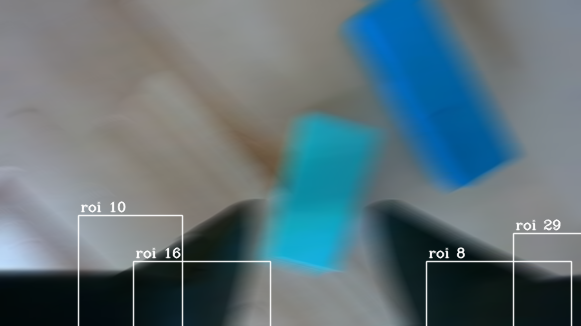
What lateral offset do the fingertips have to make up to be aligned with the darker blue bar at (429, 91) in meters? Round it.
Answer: Right 0.04 meters.
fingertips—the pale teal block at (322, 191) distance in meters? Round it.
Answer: 0.01 meters.
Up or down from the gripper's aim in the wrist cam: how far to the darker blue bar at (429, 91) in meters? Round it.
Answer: Up 0.04 meters.
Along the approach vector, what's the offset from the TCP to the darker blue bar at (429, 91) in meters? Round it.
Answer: 0.01 meters.
